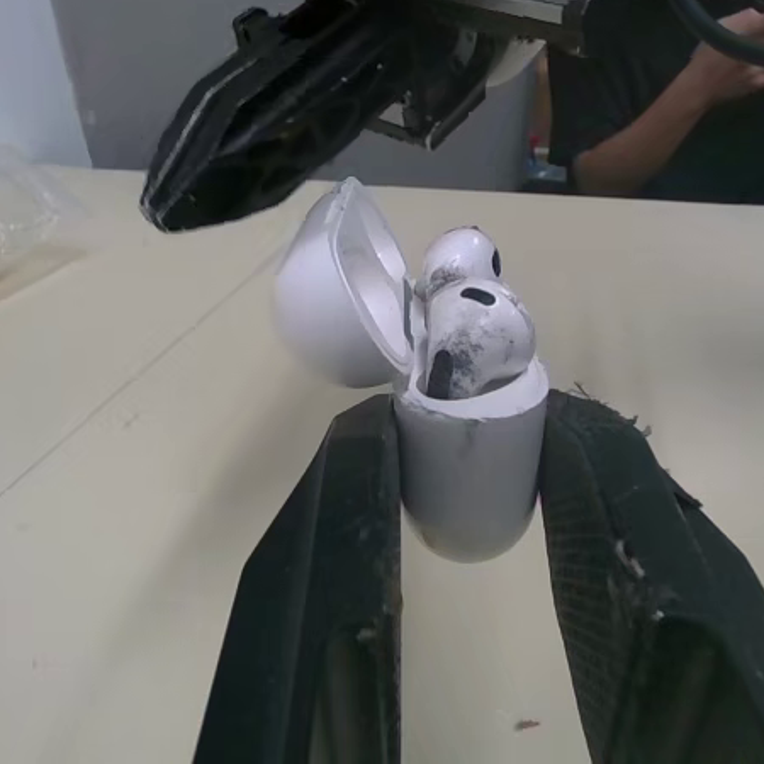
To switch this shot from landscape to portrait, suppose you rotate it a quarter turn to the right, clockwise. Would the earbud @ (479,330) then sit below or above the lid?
Below
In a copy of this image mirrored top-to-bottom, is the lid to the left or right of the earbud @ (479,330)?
Left
